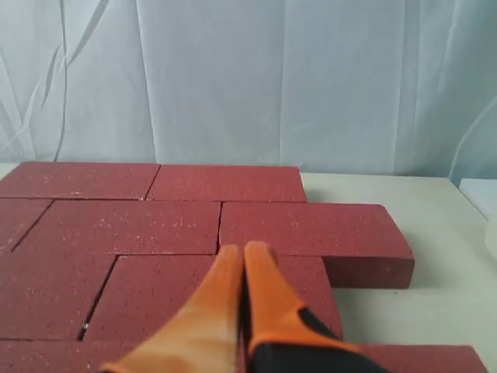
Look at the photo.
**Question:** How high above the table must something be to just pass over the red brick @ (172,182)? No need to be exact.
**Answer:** 0.05 m.

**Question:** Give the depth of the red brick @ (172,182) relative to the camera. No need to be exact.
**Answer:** 0.61 m.

